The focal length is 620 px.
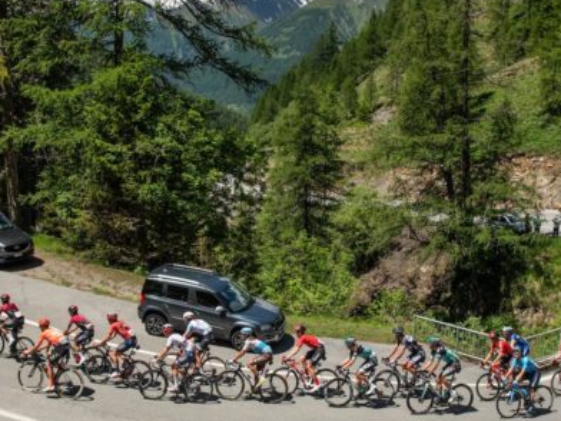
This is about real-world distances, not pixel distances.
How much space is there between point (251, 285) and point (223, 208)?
16.8 feet

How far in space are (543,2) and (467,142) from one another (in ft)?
188

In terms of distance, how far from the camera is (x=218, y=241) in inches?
1017

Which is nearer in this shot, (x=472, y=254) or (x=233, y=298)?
(x=233, y=298)

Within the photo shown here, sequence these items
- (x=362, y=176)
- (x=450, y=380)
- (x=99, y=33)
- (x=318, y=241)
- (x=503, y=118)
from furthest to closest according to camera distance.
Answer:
(x=362, y=176) → (x=318, y=241) → (x=503, y=118) → (x=99, y=33) → (x=450, y=380)

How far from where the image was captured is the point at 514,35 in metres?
79.3

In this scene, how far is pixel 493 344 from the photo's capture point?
1769 cm

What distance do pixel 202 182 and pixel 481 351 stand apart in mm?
11142

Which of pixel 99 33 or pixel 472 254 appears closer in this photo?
pixel 99 33

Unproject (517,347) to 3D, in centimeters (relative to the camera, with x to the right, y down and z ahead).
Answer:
(629, 364, 1628)

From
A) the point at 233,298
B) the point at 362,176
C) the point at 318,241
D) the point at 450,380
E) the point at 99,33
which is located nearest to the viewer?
the point at 450,380

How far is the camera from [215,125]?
23906 millimetres

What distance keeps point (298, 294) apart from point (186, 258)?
19.1ft

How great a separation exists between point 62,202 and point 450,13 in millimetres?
20319

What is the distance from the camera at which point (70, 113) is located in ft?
74.8

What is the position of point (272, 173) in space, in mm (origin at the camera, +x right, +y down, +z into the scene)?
(-484, -2408, 41728)

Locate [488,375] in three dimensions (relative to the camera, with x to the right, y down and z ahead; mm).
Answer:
(5522, 4385, 16247)

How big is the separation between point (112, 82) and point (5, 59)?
5787 mm

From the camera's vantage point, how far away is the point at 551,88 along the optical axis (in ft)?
202

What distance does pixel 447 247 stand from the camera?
99.5ft

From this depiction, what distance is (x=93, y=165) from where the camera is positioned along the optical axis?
21.9 meters

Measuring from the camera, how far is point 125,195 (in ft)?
75.0

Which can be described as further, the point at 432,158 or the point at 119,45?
the point at 432,158
